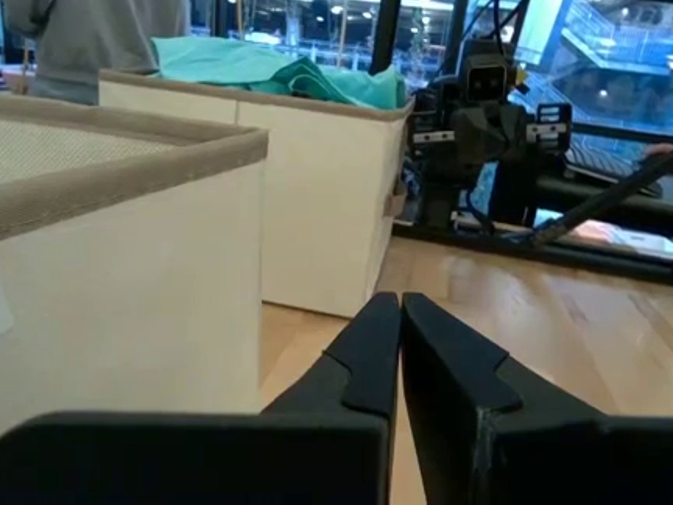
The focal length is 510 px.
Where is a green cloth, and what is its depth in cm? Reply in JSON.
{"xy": [217, 61], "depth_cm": 51.3}
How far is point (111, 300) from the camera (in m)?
0.143
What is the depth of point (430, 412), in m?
0.079
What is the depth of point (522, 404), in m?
0.060
